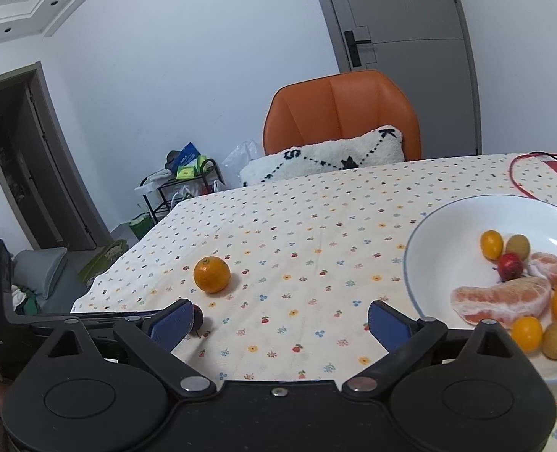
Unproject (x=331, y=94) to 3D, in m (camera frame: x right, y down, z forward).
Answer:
(0.170, -0.429, 0.844)

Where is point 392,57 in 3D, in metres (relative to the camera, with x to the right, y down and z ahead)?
(0.684, -1.026, 1.405)

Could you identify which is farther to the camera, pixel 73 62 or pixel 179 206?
pixel 73 62

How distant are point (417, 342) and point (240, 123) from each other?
1.974m

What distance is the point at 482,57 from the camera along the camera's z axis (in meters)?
1.102

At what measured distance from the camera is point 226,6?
4.688 ft

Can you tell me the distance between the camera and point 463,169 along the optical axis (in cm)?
37.8

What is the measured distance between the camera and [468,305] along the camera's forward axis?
16.2cm

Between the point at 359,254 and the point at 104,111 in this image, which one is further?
the point at 104,111

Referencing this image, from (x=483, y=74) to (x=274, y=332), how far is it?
1840 mm

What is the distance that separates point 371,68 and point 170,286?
1.700m

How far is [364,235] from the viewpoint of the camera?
306 mm

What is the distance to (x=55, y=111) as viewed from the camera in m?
2.048

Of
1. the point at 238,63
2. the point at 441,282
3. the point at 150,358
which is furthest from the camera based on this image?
the point at 238,63

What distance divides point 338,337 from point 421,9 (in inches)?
74.32

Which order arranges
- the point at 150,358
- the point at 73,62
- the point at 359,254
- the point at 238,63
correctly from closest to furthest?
the point at 150,358
the point at 359,254
the point at 238,63
the point at 73,62

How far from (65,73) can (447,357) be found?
3120mm

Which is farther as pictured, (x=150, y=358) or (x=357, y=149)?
(x=357, y=149)

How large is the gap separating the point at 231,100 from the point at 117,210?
66.34 inches

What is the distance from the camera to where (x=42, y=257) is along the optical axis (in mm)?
1223

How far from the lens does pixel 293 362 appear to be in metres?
0.193

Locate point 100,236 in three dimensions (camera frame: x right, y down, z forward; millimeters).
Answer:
(-1817, 94, 2497)

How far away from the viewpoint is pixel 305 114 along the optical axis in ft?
2.799
